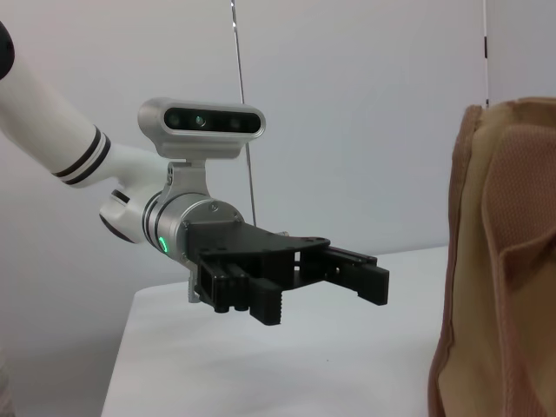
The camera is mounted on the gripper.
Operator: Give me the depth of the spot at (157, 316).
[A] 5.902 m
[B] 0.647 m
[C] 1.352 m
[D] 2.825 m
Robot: [B] 0.647 m
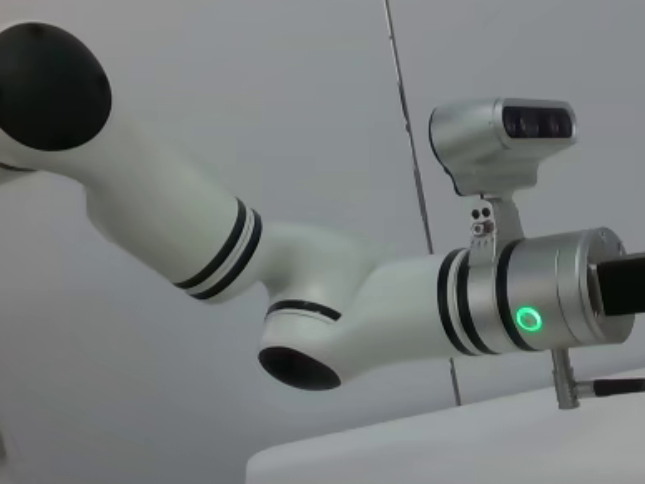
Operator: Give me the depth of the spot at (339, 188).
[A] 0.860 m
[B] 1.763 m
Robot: [A] 0.860 m
